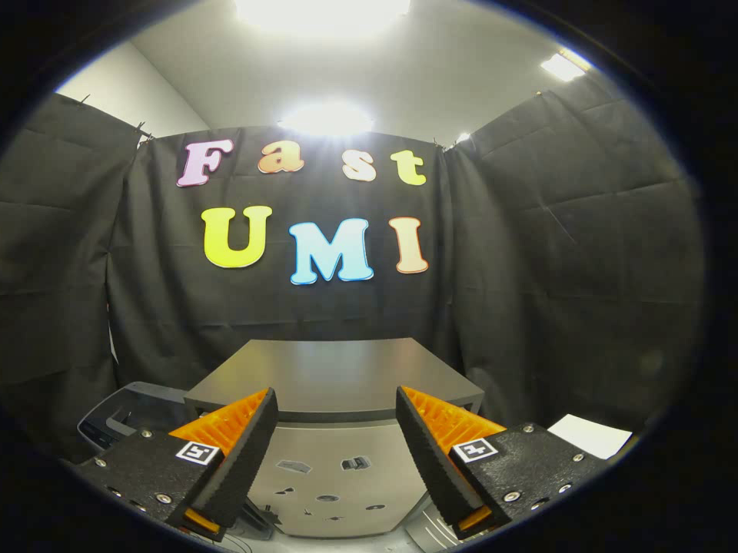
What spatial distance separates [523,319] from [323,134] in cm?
138.4

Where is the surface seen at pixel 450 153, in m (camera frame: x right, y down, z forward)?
(0.476, -0.792, 1.217)

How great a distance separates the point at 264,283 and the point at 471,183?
3.619 feet

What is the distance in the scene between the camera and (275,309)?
0.979 m

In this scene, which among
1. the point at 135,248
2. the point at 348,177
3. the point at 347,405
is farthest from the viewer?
the point at 348,177

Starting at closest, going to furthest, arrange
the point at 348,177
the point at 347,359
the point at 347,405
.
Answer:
the point at 347,405, the point at 347,359, the point at 348,177

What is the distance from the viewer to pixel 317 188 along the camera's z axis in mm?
1084

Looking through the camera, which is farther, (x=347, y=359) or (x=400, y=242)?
(x=400, y=242)

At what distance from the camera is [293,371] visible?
0.350 metres

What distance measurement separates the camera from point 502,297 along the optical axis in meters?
0.930

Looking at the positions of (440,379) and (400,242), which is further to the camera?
(400,242)

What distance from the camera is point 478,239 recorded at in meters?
1.046

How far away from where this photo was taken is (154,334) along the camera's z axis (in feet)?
2.442

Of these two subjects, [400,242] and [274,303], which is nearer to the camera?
[274,303]

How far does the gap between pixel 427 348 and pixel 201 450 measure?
3.717 feet

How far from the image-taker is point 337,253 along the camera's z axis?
1.056 metres

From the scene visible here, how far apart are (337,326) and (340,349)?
0.567 m

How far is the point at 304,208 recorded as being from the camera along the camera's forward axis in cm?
106.3

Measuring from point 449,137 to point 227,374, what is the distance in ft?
10.410

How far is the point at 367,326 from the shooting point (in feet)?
3.434

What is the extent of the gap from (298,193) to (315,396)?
1.030m

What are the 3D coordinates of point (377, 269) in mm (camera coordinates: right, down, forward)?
(39, -36, 1080)

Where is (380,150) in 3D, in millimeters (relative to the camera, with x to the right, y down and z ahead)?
(82, -775, 1202)
